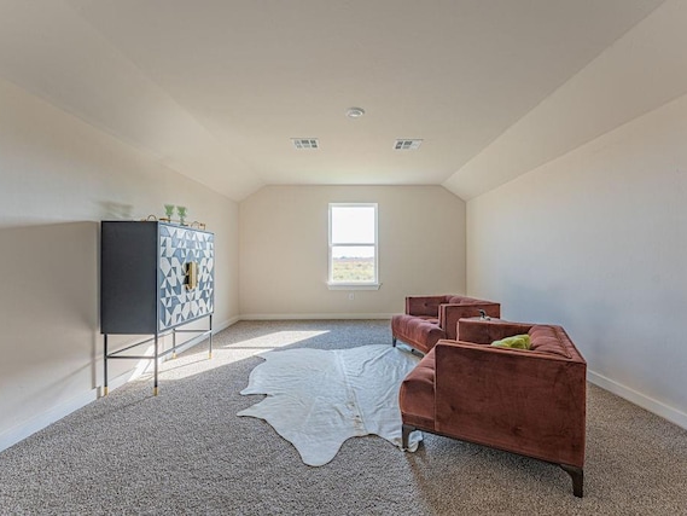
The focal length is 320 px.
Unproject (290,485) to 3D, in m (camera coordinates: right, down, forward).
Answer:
(-0.28, 1.20, 1.68)

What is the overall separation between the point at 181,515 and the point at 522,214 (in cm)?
462

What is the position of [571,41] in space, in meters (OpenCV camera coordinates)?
(1.46, -1.38, 1.96)

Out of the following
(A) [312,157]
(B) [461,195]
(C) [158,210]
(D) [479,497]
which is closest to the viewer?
(D) [479,497]

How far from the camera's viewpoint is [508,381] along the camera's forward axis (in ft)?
5.50

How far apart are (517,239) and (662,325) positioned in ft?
7.26

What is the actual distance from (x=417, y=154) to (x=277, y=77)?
2.36m

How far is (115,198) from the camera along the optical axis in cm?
304

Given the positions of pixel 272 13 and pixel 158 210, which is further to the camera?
pixel 158 210

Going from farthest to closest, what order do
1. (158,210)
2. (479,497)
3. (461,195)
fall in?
(461,195), (158,210), (479,497)

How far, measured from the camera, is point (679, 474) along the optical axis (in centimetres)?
168

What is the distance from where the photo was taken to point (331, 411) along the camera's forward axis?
2.48 meters

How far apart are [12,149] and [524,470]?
3.72 metres

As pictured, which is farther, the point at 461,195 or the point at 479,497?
the point at 461,195

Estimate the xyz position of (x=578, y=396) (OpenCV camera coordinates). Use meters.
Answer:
(1.19, 0.70, 1.55)

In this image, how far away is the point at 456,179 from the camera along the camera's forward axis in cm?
542

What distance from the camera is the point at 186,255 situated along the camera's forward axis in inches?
133

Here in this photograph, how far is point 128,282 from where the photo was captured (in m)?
2.84

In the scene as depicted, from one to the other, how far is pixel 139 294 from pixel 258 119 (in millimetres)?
1994

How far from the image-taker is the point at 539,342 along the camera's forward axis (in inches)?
76.9

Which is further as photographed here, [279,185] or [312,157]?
[279,185]

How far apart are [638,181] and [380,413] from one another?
2802 millimetres

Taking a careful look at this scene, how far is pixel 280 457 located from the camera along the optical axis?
6.32 ft
